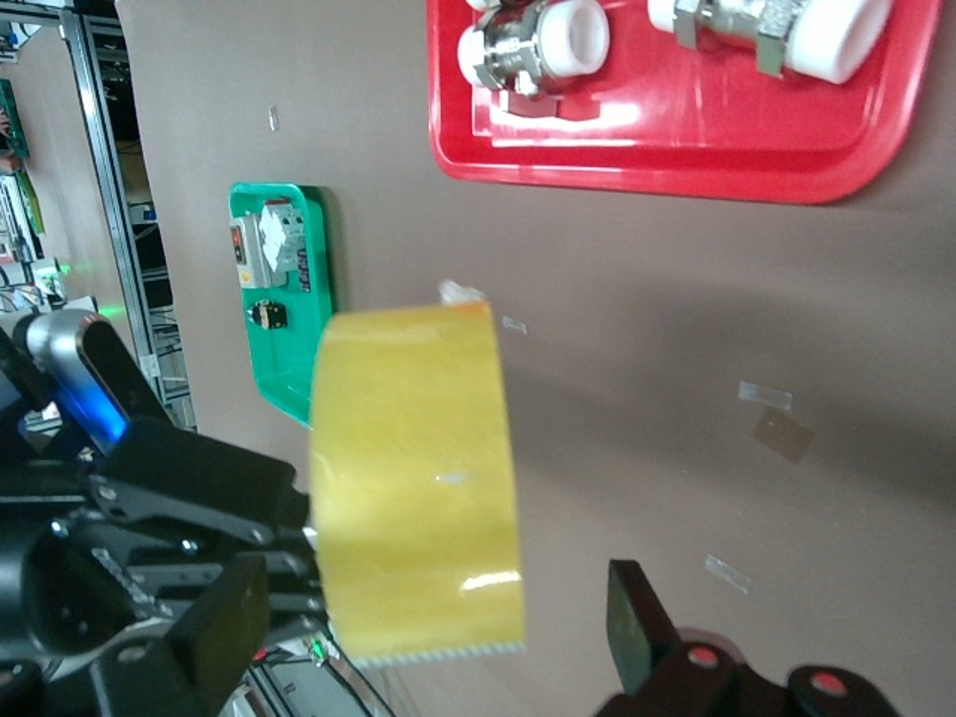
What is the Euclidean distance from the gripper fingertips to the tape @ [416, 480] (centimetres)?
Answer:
around 3.0 cm
